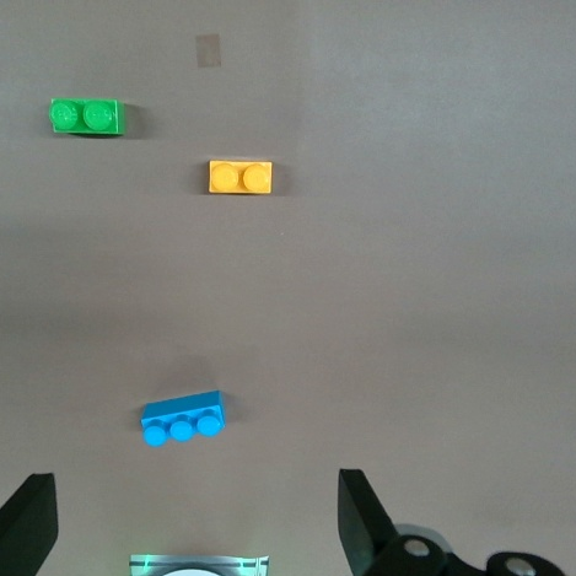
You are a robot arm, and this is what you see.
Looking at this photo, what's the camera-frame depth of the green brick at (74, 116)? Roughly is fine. That's 44 cm.
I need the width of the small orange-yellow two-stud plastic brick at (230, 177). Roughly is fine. About 3 cm, judging by the image.
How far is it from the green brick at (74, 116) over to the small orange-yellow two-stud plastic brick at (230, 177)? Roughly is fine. roughly 16 cm
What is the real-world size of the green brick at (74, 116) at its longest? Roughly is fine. Probably 7 cm.
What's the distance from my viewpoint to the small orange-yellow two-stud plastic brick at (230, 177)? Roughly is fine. Approximately 47 cm.
